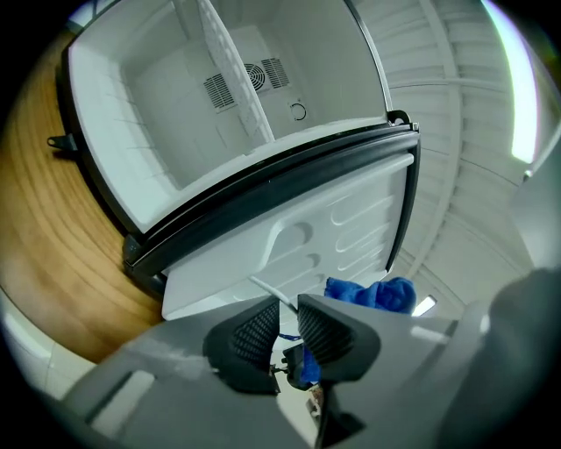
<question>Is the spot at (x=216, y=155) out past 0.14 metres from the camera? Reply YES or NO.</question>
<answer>YES</answer>
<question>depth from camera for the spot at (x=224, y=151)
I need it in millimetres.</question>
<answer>286</answer>
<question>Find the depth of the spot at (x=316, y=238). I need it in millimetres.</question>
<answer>177</answer>
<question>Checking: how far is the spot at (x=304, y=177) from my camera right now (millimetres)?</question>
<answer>116</answer>
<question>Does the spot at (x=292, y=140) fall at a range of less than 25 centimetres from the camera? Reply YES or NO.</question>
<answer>YES</answer>
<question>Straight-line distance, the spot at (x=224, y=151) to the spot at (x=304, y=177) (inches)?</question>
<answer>11.0</answer>
